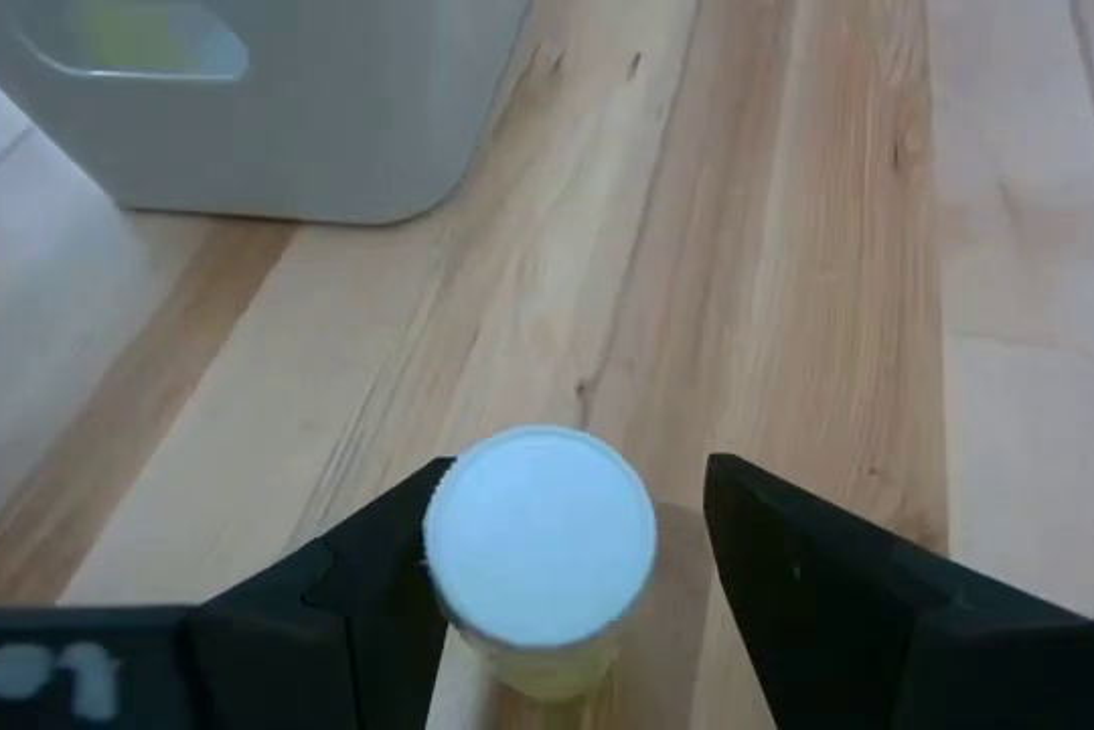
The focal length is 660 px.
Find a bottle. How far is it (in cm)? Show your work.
Position in the image: (539, 538)
Endpoints: (484, 651), (594, 436)
Size in pixels = sqrt((594 - 484)^2 + (651 - 436)^2) = 242 px
True size: about 2.9 cm
Depth = focal length * true size / size in pixels = 660 * 2.9 / 242 = 7.9 cm
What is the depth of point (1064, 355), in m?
0.153
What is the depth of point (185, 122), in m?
0.169
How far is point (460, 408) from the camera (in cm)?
16.1
